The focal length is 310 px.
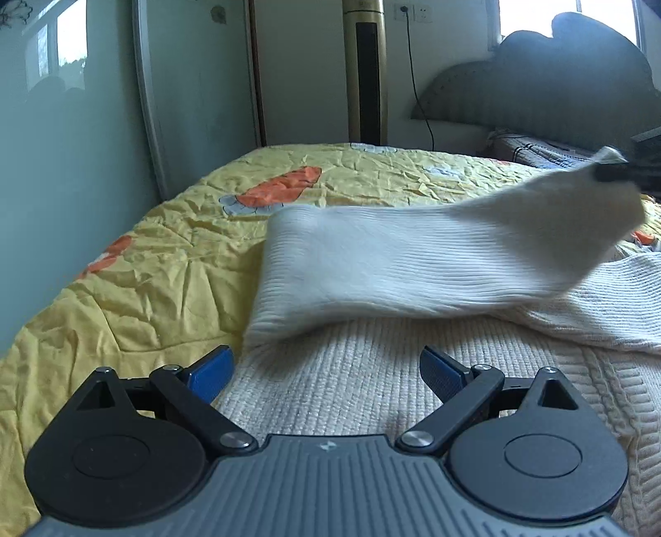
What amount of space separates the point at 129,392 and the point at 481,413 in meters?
0.107

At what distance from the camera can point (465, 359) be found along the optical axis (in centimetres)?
17.2

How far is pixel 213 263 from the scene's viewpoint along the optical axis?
28.3cm

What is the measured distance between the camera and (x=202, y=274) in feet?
0.874

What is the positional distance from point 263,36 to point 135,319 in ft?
5.018

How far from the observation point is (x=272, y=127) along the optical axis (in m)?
1.442

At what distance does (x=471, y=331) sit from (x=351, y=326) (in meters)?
0.082

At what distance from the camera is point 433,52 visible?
3.522 ft

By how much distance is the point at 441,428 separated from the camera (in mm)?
63

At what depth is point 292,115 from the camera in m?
1.388

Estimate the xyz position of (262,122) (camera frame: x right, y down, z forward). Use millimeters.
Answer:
(-323, -767, 1417)

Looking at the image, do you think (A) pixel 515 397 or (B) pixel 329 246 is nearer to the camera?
(A) pixel 515 397

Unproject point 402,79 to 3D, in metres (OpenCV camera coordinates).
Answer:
(0.342, -0.873, 1.172)

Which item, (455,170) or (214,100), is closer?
(455,170)

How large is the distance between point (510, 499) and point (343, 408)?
0.114 metres

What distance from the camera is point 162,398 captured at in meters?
0.077

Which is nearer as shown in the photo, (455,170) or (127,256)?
(127,256)

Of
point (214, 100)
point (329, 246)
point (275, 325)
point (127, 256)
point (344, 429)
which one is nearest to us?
point (344, 429)

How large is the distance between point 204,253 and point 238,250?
36 millimetres

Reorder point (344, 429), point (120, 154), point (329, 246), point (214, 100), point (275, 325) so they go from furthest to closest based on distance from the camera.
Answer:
point (214, 100) → point (120, 154) → point (329, 246) → point (275, 325) → point (344, 429)

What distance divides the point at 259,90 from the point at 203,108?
498mm

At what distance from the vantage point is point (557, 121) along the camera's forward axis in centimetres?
108.1

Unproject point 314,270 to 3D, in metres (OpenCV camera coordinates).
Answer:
(-0.009, -0.002, 0.217)
